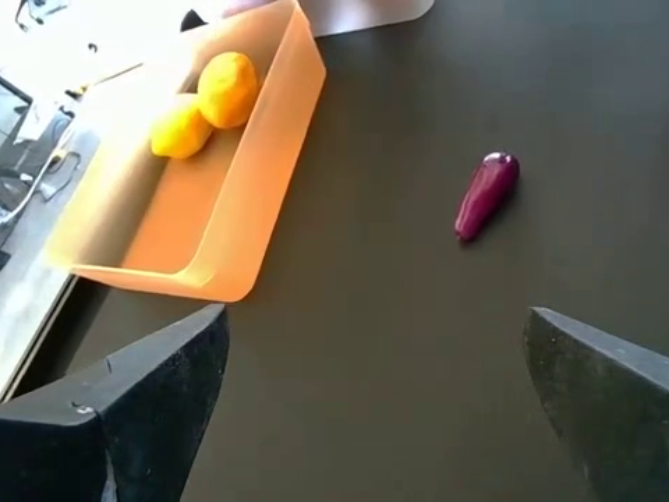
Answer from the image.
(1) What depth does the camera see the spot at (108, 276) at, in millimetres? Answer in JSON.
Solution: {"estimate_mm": 350}
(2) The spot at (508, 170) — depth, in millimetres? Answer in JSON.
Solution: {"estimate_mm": 267}
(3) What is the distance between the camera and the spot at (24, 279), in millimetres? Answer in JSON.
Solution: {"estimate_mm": 2481}
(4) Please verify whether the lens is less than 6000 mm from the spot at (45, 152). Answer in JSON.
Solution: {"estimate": true}
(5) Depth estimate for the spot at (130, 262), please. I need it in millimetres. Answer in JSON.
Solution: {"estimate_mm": 428}
